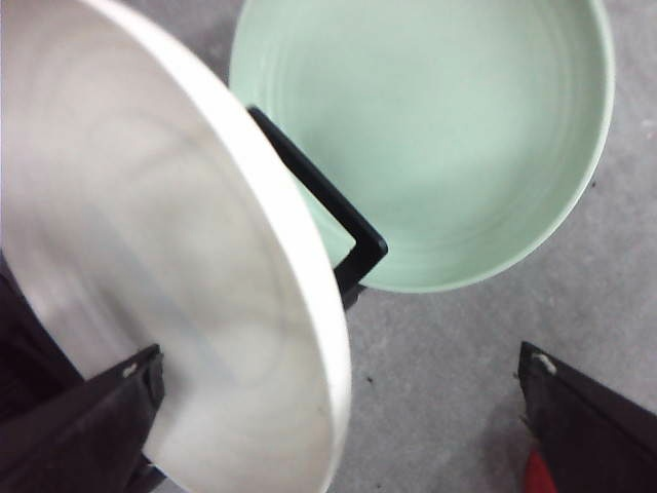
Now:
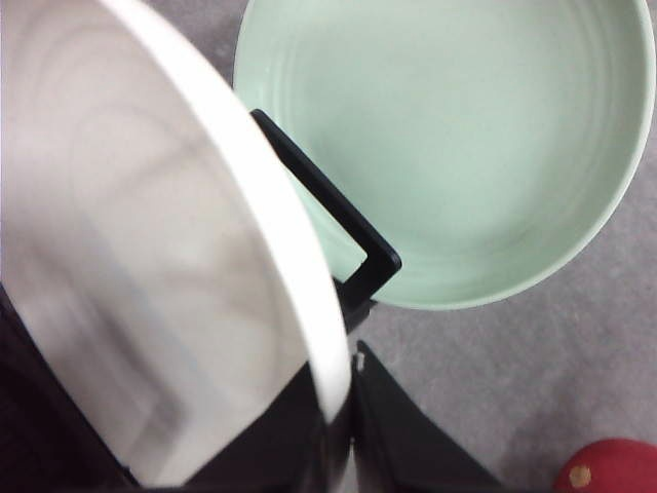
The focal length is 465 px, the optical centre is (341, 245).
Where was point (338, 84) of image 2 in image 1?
[327, 82]
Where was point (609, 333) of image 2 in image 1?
[582, 316]
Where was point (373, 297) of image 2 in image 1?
[361, 282]
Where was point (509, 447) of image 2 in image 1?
[489, 421]
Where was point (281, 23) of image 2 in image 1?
[274, 24]
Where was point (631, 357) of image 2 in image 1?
[603, 339]
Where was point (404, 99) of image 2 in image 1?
[390, 96]
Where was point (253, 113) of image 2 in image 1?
[250, 112]
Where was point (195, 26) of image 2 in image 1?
[189, 25]
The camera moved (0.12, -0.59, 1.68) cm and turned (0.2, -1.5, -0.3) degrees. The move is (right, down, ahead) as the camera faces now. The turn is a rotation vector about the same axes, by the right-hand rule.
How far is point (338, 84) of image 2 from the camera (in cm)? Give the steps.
In image 1: (327, 82)
Lens distortion: small
With the camera's turn undone = (327, 82) rotated by (-0.2, 1.5, 0.3) degrees = (340, 84)
Parallax in x = 340 - 338 = 2 px, too small to triangulate
Estimated depth ≈ 25.5 cm
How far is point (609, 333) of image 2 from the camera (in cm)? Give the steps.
In image 1: (582, 316)
Lens distortion: small
With the camera's turn undone = (582, 316) rotated by (-0.2, 1.5, 0.3) degrees = (597, 320)
Parallax in y = 320 - 333 = -13 px
Pixels from centre = 320 - 245 = 75 px
Depth = (focal length * move down - pixels from centre * move ahead) / parallax = (465 * (-0.59) - 75 * 1.68) / (-13) = (-274.35 - 126) / (-13) = -400.35 / (-13) = 30.8 cm
